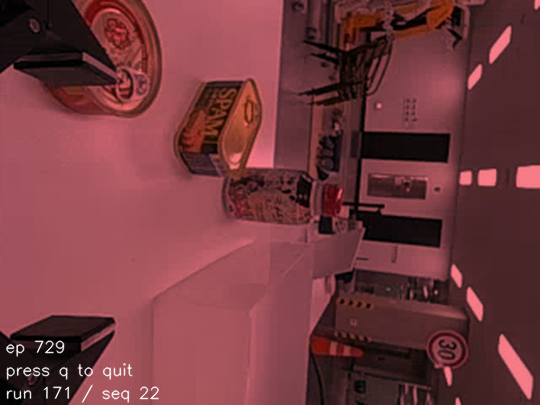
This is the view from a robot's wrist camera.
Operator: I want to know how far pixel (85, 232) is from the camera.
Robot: 0.241 m
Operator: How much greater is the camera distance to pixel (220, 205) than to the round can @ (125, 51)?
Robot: 0.203 m
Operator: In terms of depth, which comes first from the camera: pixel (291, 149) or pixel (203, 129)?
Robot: Pixel (203, 129)
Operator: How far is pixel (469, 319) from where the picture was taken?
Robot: 6.295 m
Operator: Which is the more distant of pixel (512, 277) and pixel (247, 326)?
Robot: Pixel (512, 277)
